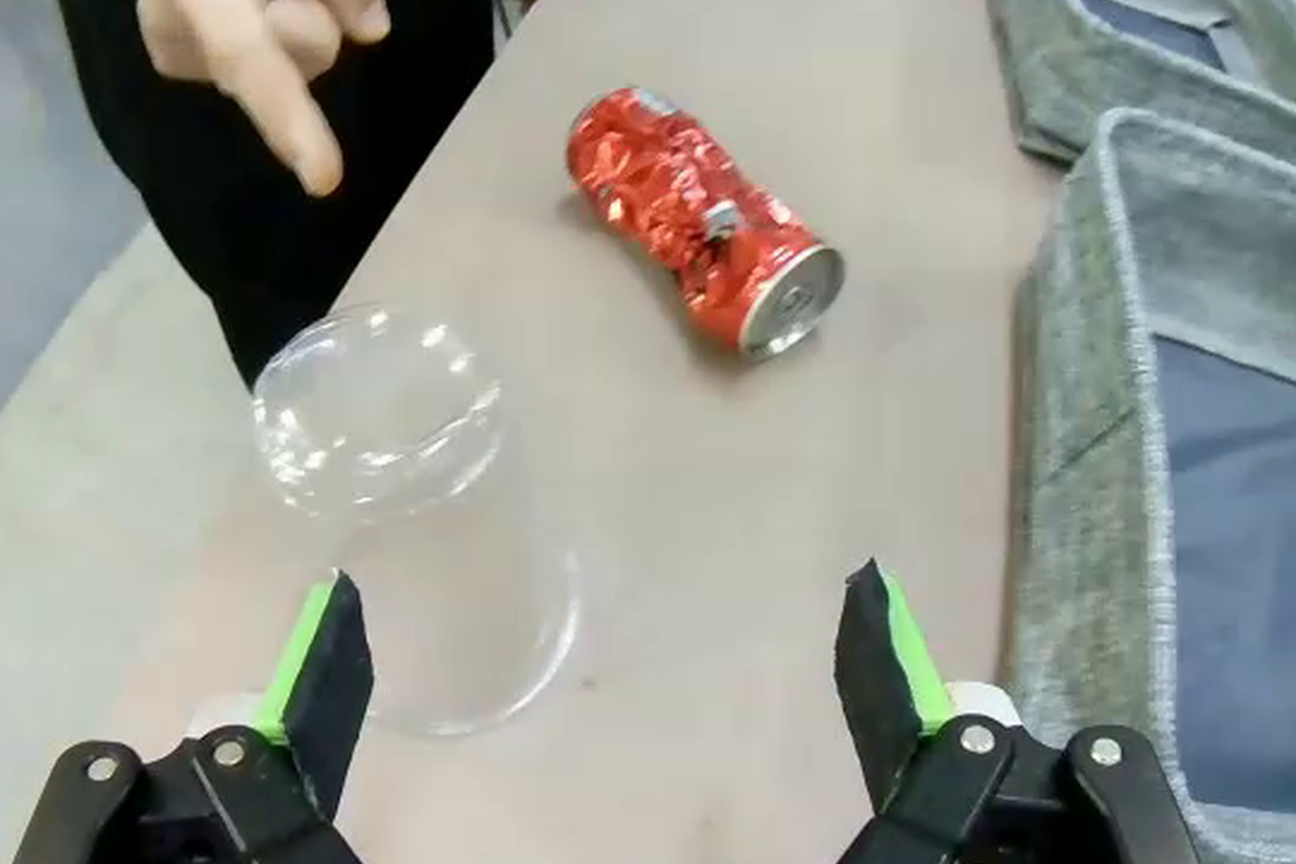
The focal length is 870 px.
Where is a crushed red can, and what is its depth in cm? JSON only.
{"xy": [760, 278], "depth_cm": 29.0}
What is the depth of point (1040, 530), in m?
0.245
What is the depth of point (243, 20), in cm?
23.6
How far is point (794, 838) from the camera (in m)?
0.218
